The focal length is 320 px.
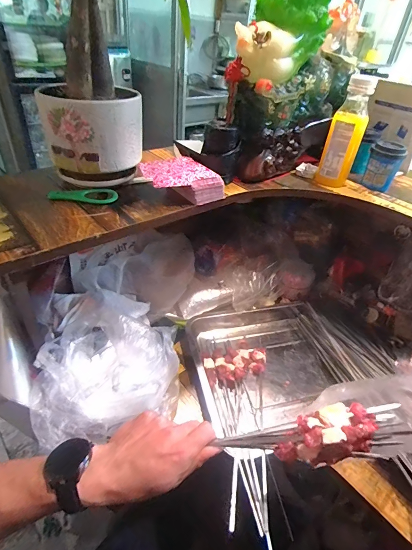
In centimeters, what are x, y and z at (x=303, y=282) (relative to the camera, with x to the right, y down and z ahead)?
(22.3, 1.7, 73.0)

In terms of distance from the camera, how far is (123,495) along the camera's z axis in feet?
1.143

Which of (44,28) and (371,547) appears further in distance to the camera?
(44,28)

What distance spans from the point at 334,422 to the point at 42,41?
2.720 m

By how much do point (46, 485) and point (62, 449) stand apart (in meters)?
0.037

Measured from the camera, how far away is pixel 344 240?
2.628ft

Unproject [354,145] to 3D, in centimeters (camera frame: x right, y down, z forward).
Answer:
(25.3, -22.0, 54.5)

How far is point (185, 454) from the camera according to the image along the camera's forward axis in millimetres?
361

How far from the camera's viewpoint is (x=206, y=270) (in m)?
0.709

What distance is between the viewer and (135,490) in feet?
1.138

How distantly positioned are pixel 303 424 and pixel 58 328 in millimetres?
453

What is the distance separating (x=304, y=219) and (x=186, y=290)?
35.5 centimetres

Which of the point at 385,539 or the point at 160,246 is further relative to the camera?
the point at 385,539

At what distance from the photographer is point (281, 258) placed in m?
0.736

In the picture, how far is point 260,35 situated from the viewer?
48.6 cm

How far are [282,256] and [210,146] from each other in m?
0.320

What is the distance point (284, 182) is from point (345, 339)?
1.098 feet

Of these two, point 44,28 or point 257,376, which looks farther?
point 44,28

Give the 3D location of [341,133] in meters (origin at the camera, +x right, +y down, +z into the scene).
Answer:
(0.224, -0.235, 0.530)

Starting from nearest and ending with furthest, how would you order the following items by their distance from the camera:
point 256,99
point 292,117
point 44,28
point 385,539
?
point 256,99 → point 292,117 → point 385,539 → point 44,28

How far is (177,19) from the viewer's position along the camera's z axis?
7.262 ft

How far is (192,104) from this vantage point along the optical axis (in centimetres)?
251.1

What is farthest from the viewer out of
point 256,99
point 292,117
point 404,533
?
point 292,117
